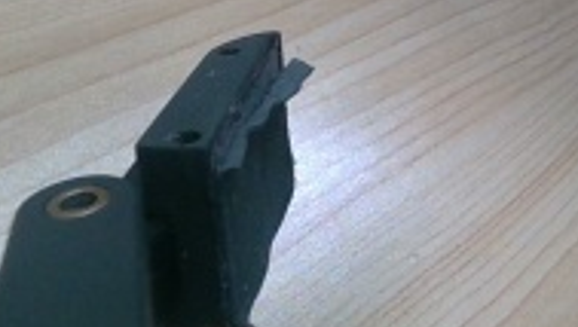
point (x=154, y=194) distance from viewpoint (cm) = 8.2
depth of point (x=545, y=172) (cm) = 20.2
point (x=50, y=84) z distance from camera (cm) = 17.7
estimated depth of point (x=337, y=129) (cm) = 19.1
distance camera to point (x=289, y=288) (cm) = 16.5
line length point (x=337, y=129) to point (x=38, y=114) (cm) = 7.6
